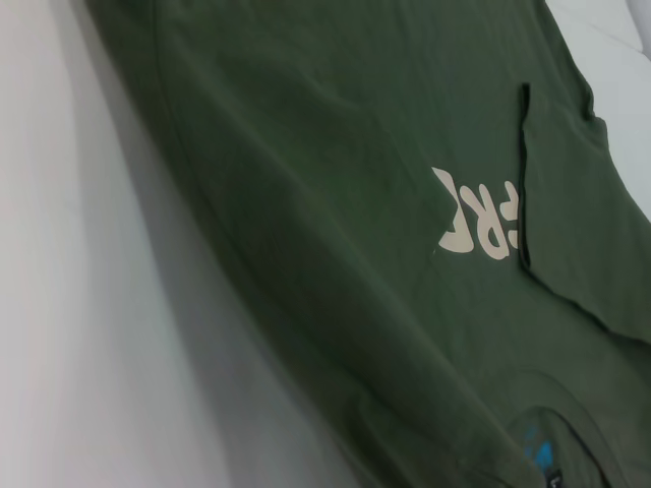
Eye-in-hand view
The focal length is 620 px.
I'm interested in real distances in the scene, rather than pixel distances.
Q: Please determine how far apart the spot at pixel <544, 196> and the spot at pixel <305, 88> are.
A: 22.5 cm
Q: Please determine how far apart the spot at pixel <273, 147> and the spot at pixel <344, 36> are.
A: 10.8 cm
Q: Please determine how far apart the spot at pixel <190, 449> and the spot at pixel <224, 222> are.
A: 8.2 cm
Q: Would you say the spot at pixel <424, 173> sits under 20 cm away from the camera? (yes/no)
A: No
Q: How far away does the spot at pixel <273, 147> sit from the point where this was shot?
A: 27.4 cm
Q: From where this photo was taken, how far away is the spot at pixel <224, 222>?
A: 23.5 cm
